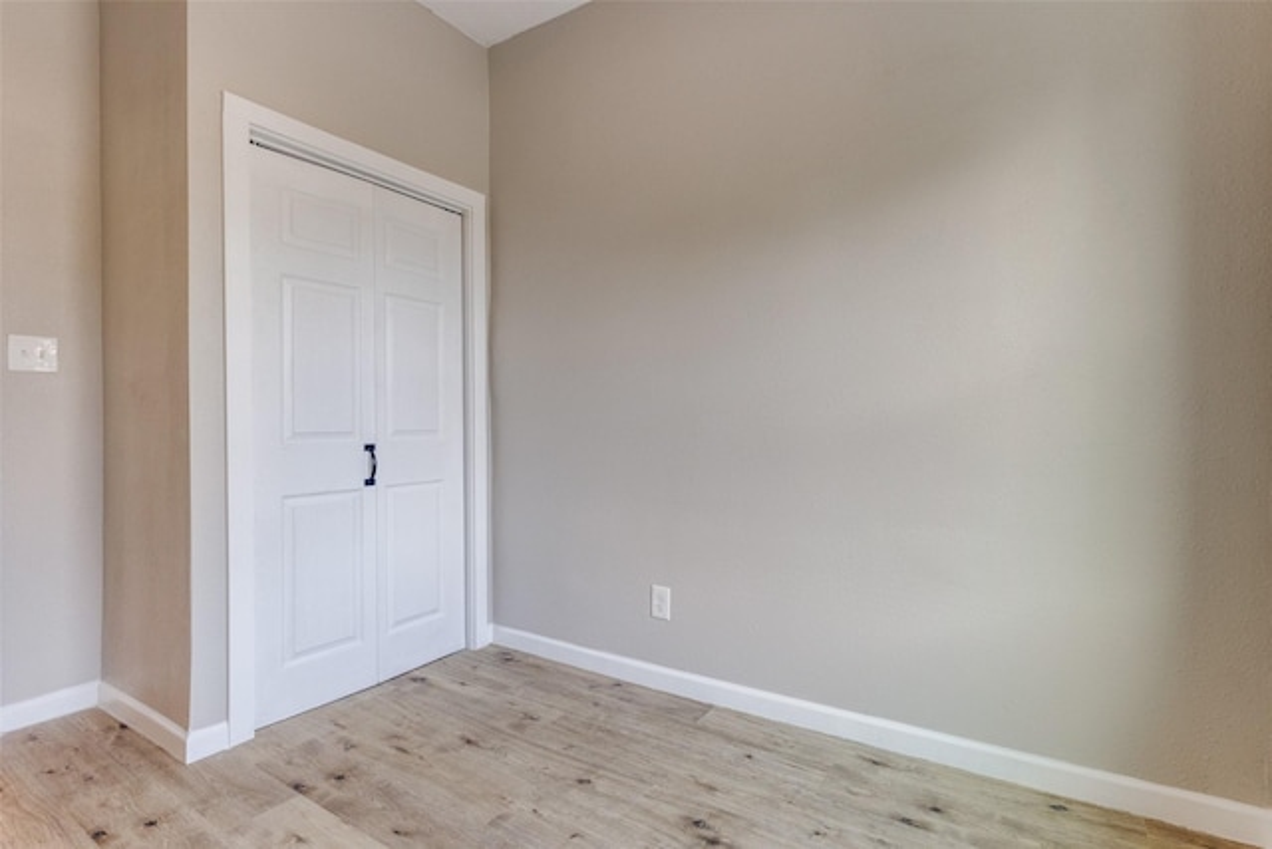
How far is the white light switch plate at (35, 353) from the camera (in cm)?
210.2
